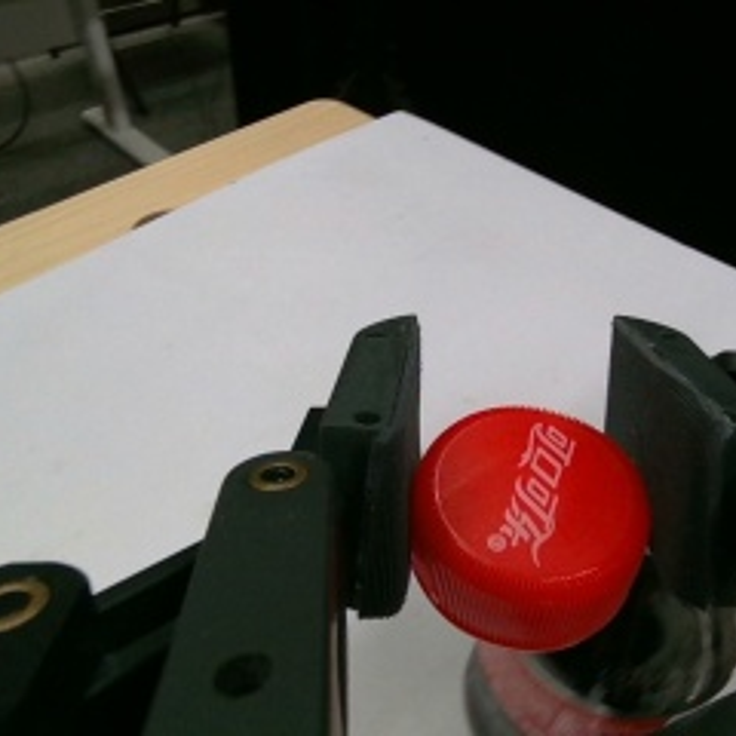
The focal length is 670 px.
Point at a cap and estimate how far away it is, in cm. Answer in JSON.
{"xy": [529, 522], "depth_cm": 8.2}
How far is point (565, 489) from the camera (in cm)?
8.6
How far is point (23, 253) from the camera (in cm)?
45.8
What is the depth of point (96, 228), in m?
0.484
